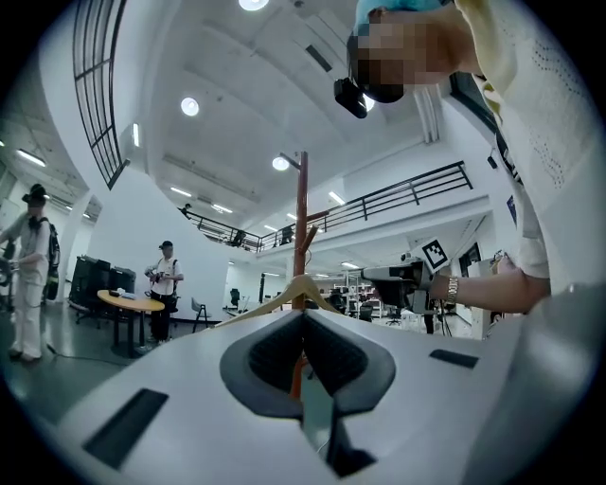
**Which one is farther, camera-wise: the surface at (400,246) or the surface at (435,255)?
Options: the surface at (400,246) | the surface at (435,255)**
the surface at (400,246)

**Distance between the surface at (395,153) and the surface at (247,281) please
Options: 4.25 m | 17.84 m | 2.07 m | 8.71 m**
8.71 m

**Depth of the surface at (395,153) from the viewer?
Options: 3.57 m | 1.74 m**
3.57 m

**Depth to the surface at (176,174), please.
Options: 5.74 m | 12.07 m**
5.74 m

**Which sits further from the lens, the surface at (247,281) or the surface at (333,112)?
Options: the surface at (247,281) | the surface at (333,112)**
the surface at (247,281)

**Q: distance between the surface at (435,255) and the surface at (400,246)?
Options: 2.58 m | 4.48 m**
4.48 m

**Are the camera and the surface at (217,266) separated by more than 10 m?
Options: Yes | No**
No

